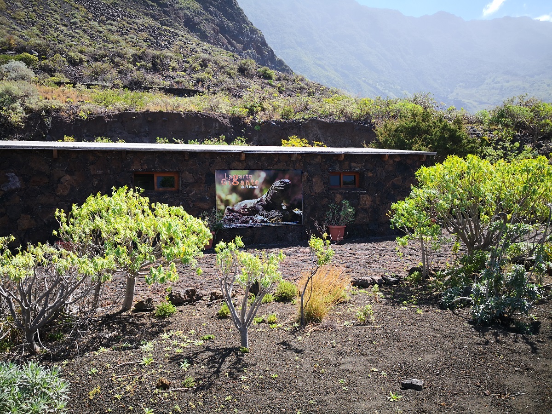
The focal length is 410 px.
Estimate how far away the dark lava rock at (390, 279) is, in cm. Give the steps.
Opposite edges: (380, 275), (399, 281)
Real size ≈ 31.3 cm
Size in pixels = sqrt((399 - 380)^2 + (281 - 275)^2) = 20 px
Depth = focal length * real size / size in pixels = 410 * 31.3 / 20 = 641.6 cm
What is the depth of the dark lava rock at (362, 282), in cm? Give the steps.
Opposite edges: (350, 282), (372, 282)
Real size ≈ 33.6 cm
Size in pixels = 372 - 350 = 22 px
Depth = focal length * real size / size in pixels = 410 * 33.6 / 22 = 626.2 cm
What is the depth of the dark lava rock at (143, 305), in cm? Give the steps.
Opposite edges: (134, 304), (154, 304)
Real size ≈ 26.7 cm
Size in pixels = 154 - 134 = 20 px
Depth = focal length * real size / size in pixels = 410 * 26.7 / 20 = 547.4 cm
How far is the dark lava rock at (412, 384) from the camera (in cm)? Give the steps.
Opposite edges: (401, 383), (423, 385)
Real size ≈ 17.8 cm
Size in pixels = sqrt((423 - 401)^2 + (385 - 383)^2) = 22 px
Depth = focal length * real size / size in pixels = 410 * 17.8 / 22 = 331.7 cm
